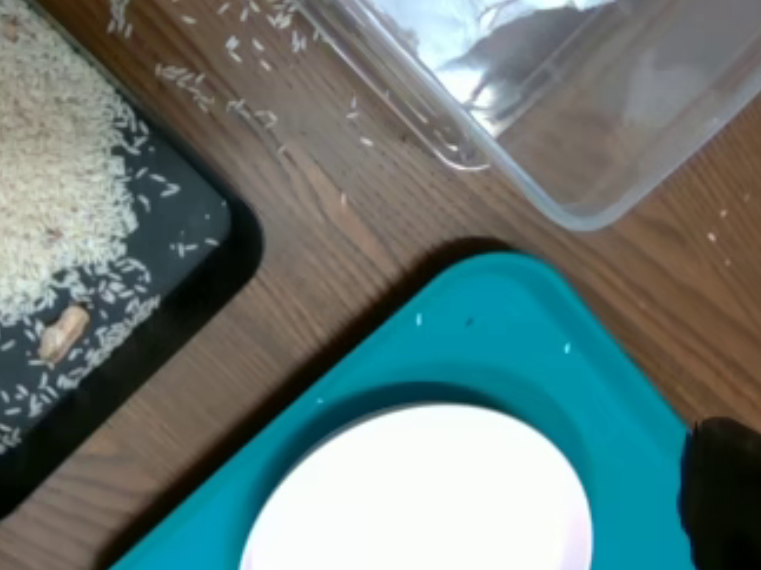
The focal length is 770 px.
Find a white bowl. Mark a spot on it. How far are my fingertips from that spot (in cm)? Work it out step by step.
Where the fingertips would meet: pixel (316, 449), depth ≈ 9.5 cm
White bowl: pixel (429, 507), depth ≈ 39.3 cm
Ahead = object depth - fingertip depth = 39.3 - 9.5 = 29.8 cm
Right of the fingertips ≈ 5.5 cm
Down from the fingertips ≈ 13.6 cm
Total distance = sqrt(ahead^2 + right^2 + down^2) = sqrt(29.8^2 + 5.5^2 + 13.6^2) = 33.2 cm
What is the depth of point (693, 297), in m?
0.409
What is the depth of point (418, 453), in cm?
38.5
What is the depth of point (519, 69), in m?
0.362
